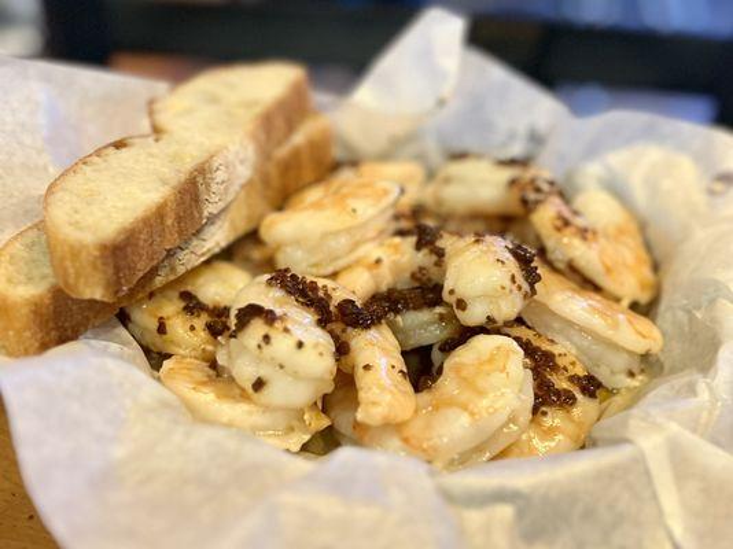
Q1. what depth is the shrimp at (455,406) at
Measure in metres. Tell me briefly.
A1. The shrimp at (455,406) sits about 0.30 meters away.

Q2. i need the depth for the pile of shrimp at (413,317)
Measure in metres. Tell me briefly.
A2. Roughly 0.34 meters from the viewpoint.

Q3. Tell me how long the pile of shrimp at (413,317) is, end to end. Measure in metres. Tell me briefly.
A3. Somewhere around 0.14 meters.

